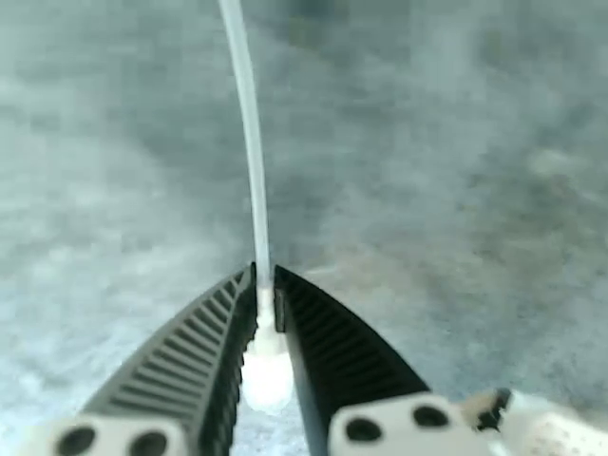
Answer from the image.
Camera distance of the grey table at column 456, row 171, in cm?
Its depth is about 12.1 centimeters.
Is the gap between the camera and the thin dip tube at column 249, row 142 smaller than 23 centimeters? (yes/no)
yes
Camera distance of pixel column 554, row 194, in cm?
Its depth is about 12.9 centimeters.
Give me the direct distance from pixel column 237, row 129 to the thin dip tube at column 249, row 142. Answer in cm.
0.4 centimeters
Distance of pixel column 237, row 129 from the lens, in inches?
It's about 4.2 inches away.
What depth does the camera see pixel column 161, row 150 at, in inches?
4.3 inches.
